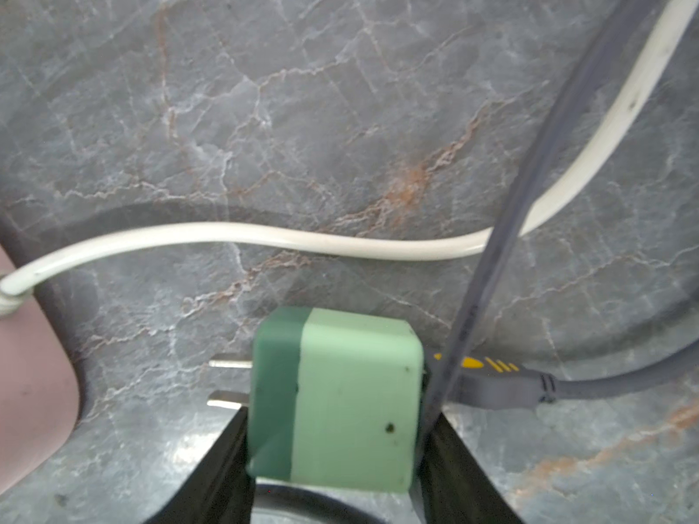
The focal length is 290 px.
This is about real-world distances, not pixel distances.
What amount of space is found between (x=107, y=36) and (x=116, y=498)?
15.6 centimetres

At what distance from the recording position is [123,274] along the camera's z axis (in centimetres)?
10.1

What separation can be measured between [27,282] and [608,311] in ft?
0.59

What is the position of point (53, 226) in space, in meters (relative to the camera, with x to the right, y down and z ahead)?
(-0.108, -0.012, 0.101)

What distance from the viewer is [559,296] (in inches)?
3.82

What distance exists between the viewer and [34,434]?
0.286ft

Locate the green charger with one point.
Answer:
[342,394]

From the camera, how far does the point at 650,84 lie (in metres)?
0.09

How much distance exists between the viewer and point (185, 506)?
5.9 centimetres

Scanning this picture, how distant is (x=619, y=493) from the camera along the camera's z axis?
0.330ft

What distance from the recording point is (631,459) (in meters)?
0.10

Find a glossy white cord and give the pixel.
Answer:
(270, 236)

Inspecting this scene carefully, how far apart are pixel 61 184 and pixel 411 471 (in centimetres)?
14.2

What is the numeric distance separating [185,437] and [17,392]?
0.05 meters

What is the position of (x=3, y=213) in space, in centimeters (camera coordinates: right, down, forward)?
(-12.8, -1.7, 10.1)

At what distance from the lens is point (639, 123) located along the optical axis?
0.09 meters
